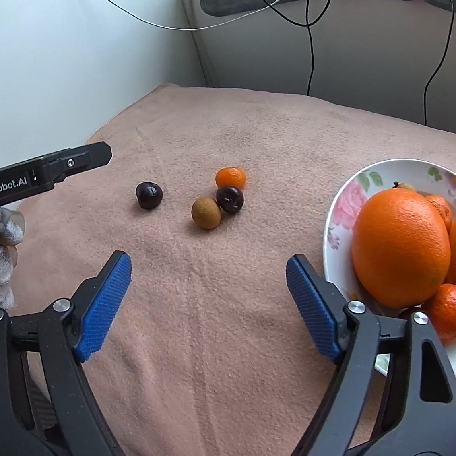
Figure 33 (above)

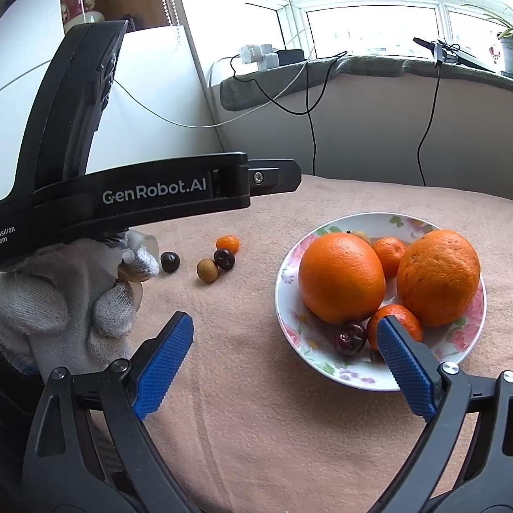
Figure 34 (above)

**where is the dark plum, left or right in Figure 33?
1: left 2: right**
1: left

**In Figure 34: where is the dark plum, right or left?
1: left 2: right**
2: right

